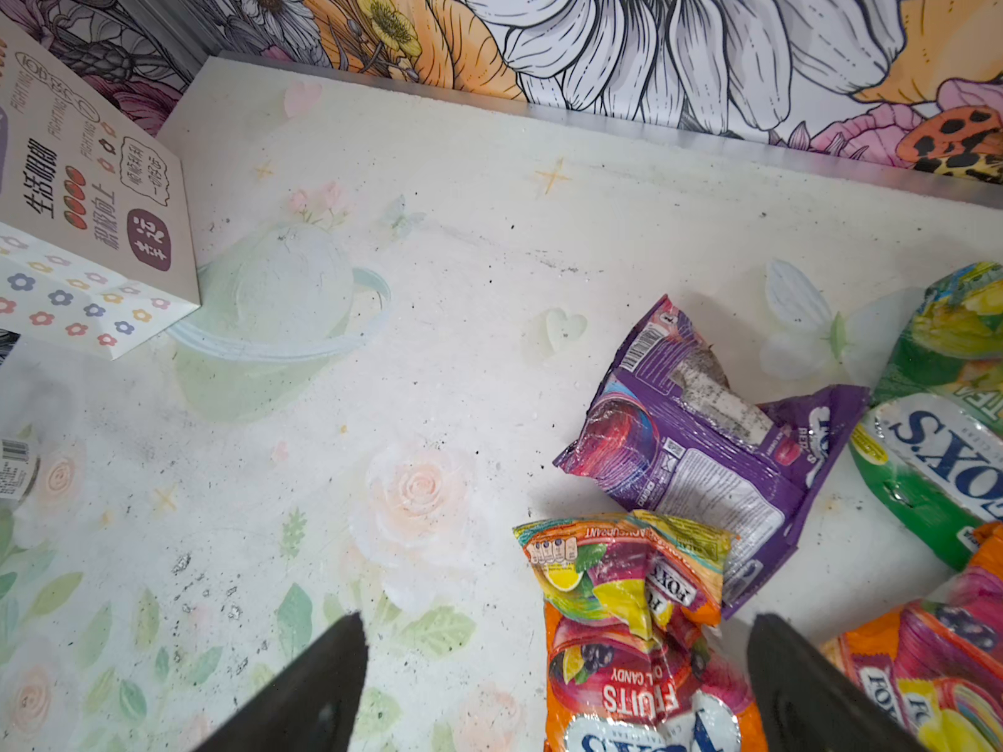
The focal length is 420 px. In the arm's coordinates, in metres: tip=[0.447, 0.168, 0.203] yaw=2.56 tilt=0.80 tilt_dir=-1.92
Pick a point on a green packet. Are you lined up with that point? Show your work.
Green packet: pixel (985, 427)
Where the gripper would land if lowered vertically: (613, 581)
Error right in the picture: about 0.181 m
Error up in the picture: about 0.067 m
Picture right, in the arm's axes = (cos(yaw), sin(yaw)) = (cos(2.56), sin(2.56)) = (-0.836, 0.549)
Picture up, in the arm's axes = (-sin(yaw), cos(yaw)) = (-0.549, -0.836)
Move = error right * picture right + error up * picture up = 0.181 * (-0.836, 0.549) + 0.067 * (-0.549, -0.836) = (-0.188, 0.043) m
Goal = tip + move = (0.447, 0.168) + (-0.188, 0.043) = (0.259, 0.211) m
Distance to move = sqrt((-0.188)^2 + 0.043^2) = 0.193 m
Lined up (within 0.02 m)? 0.193 >= 0.02, so no
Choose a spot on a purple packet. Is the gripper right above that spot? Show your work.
Purple packet: pixel (688, 452)
Where the gripper would land if lowered vertically: (613, 581)
Error right in the picture: about 0.045 m
Error up in the picture: about 0.064 m
Picture right, in the arm's axes = (cos(yaw), sin(yaw)) = (cos(2.56), sin(2.56)) = (-0.836, 0.549)
Picture up, in the arm's axes = (-sin(yaw), cos(yaw)) = (-0.549, -0.836)
Move = error right * picture right + error up * picture up = 0.045 * (-0.836, 0.549) + 0.064 * (-0.549, -0.836) = (-0.073, -0.029) m
Goal = tip + move = (0.447, 0.168) + (-0.073, -0.029) = (0.374, 0.139) m
Distance to move = sqrt((-0.073)^2 + (-0.029)^2) = 0.079 m
Lined up (within 0.02 m)? 0.079 >= 0.02, so no
